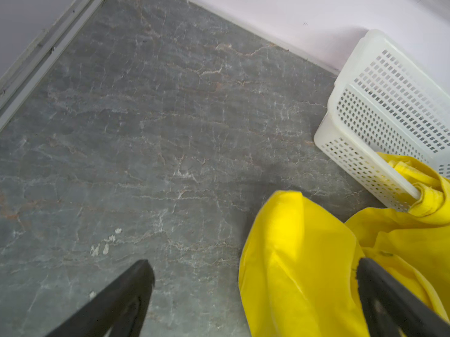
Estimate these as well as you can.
The estimated depth of the yellow cloth at 435,245 from the camera is 272 mm.
In the left-right direction, the yellow cloth at 435,245 is displaced from the claw by 247 mm to the right.
